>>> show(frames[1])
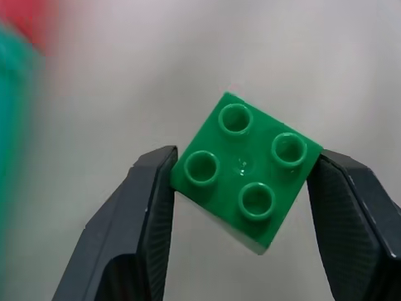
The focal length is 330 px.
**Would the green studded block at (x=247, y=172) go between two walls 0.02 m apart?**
No

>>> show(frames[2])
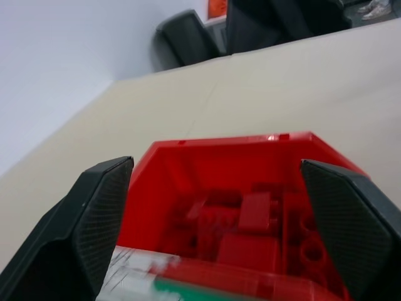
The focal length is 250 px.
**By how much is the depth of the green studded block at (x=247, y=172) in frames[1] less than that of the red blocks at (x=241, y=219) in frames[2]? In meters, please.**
0.088 m

